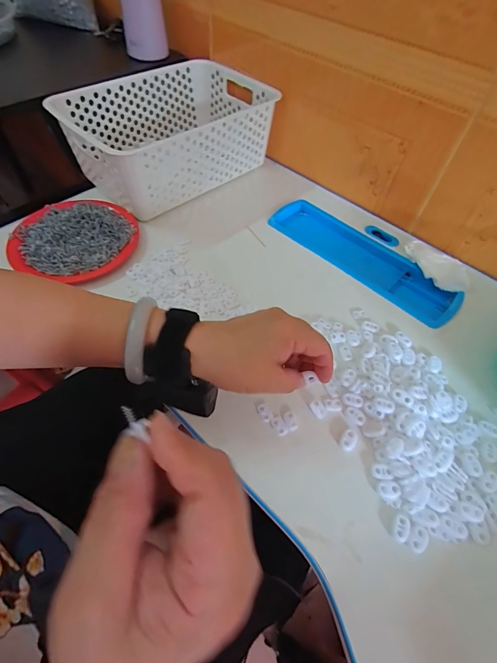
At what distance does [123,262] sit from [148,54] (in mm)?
433

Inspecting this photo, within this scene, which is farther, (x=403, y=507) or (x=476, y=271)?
(x=476, y=271)

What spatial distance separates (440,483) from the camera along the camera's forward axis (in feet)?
0.991

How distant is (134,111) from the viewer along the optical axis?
574 mm

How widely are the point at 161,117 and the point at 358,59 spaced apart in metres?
0.352

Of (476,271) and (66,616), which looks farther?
(476,271)

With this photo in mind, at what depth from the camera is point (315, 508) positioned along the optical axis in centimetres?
29.8

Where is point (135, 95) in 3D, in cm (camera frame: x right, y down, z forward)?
(-19.0, -39.5, 55.9)

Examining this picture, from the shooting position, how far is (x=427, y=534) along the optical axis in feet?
0.938

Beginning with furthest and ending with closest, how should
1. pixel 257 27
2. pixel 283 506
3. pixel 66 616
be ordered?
pixel 257 27
pixel 283 506
pixel 66 616

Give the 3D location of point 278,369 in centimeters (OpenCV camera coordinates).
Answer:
(2.3, 2.9, 25.9)

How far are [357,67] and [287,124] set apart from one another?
0.148 metres

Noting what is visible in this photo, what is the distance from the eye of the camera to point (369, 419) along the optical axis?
1.119 feet

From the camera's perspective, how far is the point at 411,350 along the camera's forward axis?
1.278ft

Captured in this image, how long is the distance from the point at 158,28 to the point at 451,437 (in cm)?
77.0

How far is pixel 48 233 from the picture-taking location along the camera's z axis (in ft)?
1.520

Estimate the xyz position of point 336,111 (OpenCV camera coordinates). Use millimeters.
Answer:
(129, -321, 488)

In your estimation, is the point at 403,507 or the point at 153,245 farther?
the point at 153,245

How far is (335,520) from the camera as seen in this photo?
0.963ft

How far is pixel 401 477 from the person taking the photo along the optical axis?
0.304m

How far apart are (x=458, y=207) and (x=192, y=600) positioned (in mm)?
518

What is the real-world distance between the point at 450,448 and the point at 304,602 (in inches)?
26.60

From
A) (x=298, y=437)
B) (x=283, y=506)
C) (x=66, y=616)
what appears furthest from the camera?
(x=298, y=437)
